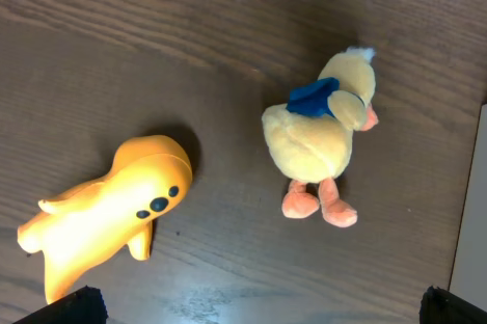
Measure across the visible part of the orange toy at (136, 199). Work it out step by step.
Actual size ≈ 12.9 cm
Edge pixels: (44, 263), (189, 163)
Apparent size = √((189 − 44)² + (263 − 163)²) = 176 px
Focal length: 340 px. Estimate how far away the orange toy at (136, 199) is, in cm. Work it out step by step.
Distance from the camera = focal length × actual size ÷ apparent size = 340 × 12.9 ÷ 176 = 24.9 cm
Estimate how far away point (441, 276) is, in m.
0.31
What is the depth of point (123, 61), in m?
0.31
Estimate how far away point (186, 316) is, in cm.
30.5
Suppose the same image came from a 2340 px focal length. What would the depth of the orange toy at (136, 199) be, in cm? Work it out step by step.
Distance from the camera = focal length × actual size ÷ apparent size = 2340 × 12.9 ÷ 176 = 171.5 cm
